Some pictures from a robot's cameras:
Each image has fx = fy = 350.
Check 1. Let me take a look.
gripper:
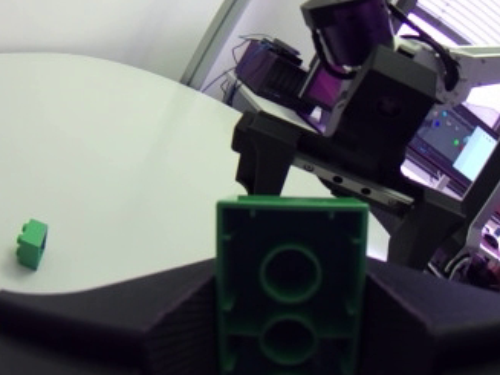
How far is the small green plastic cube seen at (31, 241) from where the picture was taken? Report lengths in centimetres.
approximately 25.5 cm
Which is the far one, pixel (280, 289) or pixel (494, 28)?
pixel (494, 28)
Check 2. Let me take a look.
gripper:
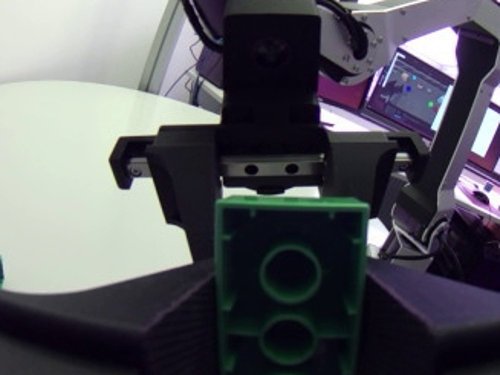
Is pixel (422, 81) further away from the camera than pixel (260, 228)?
yep
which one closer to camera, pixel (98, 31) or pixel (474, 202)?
pixel (98, 31)
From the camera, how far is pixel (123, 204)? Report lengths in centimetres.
approximately 47.1 cm
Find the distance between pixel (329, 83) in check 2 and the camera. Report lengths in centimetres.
approximately 148.4 cm
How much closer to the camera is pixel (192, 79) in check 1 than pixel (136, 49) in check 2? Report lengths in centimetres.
17.9 cm
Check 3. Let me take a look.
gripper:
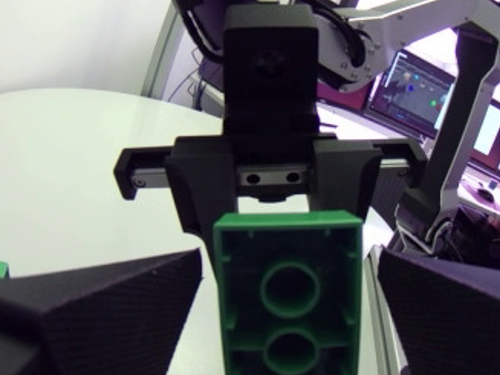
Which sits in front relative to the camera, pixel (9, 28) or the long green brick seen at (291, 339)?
the long green brick seen at (291, 339)
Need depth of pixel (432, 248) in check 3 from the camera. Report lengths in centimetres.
approximately 41.9 cm
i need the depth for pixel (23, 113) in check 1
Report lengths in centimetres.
approximately 44.5 cm
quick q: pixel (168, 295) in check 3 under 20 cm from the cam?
yep
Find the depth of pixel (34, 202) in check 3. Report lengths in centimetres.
approximately 40.3 cm
